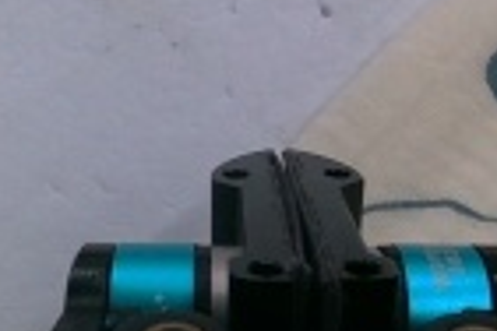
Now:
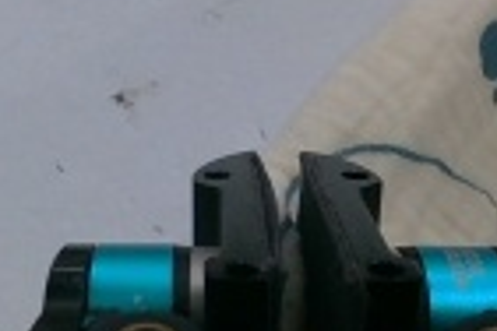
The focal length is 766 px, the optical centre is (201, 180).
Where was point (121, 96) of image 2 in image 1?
out of view
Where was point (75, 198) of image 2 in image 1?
out of view
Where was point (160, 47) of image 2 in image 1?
out of view
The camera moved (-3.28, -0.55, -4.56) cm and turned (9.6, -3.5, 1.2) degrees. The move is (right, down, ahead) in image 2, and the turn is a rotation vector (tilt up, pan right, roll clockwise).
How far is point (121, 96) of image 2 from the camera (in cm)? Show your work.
Same point in image 1: out of view, so can't triangulate
Estimated depth ≈ 20.4 cm
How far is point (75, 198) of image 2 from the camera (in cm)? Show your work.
Same point in image 1: out of view, so can't triangulate
Estimated depth ≈ 18.3 cm
